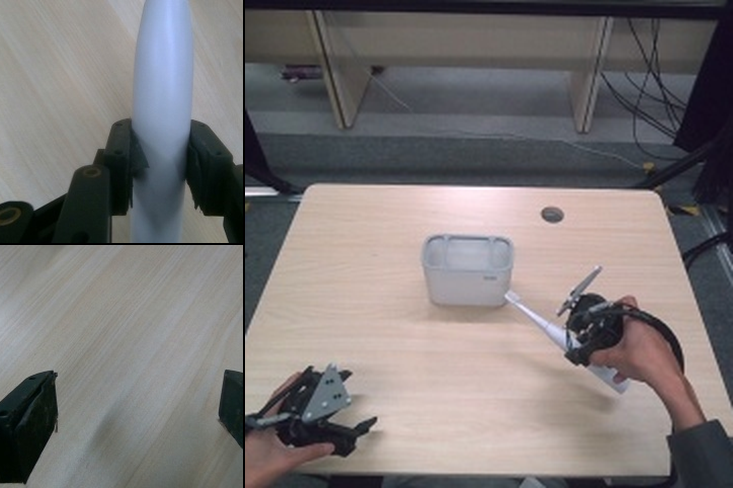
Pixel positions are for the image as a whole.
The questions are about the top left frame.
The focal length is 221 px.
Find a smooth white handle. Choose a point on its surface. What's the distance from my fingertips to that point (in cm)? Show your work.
Where the fingertips would meet: at (154, 134), depth ≈ 11.2 cm
Smooth white handle: at (163, 76), depth ≈ 8.1 cm
Forward = object depth − fingertip depth = 8.1 − 11.2 = -3.1 cm
Right of the fingertips ≈ 0.1 cm
Down from the fingertips ≈ -2.3 cm
Distance = √(forward² + right² + down²) = √((-3.1)² + 0.1² + (-2.3)²) = 3.9 cm
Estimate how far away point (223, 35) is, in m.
0.171
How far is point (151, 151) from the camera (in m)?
0.086
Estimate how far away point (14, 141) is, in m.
0.169
